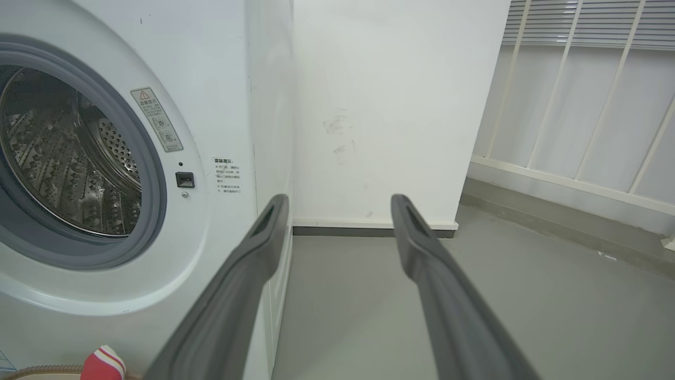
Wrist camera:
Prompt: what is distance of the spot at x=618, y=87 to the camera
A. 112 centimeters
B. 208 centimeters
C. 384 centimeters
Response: A.

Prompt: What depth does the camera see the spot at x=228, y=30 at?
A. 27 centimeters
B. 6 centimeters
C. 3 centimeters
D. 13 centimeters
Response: A.

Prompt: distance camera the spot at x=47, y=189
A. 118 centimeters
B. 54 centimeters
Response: B.

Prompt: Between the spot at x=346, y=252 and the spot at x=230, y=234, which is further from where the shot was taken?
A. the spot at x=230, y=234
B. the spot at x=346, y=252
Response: B.

